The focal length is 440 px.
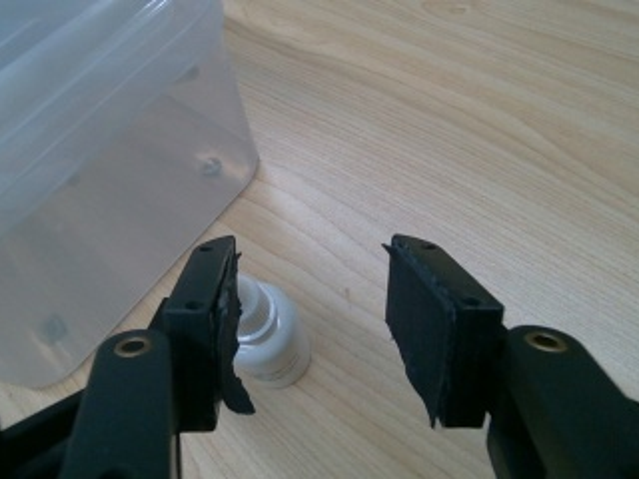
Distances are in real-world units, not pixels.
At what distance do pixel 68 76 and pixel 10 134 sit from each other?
0.024 m

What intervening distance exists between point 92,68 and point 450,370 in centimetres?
12.9

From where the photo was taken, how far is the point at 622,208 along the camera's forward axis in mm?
212

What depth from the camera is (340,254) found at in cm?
21.3

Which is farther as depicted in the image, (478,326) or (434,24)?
(434,24)

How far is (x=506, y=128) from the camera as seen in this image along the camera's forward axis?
0.239 m

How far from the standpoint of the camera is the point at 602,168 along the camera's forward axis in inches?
8.74

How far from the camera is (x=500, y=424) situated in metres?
0.072

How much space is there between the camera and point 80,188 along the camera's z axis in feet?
0.471

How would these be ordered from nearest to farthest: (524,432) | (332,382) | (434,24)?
1. (524,432)
2. (332,382)
3. (434,24)

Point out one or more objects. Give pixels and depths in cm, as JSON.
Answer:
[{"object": "small white bottle", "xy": [272, 334], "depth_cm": 14.4}]

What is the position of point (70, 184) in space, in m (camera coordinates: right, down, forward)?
(-0.084, -0.019, 0.139)

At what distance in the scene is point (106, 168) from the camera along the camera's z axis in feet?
0.488

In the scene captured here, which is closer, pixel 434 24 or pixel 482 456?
pixel 482 456

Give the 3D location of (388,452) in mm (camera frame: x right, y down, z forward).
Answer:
(26, 83, 172)

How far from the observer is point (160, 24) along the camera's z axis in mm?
138

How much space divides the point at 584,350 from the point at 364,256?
144mm

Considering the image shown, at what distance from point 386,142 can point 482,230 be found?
7.0 cm
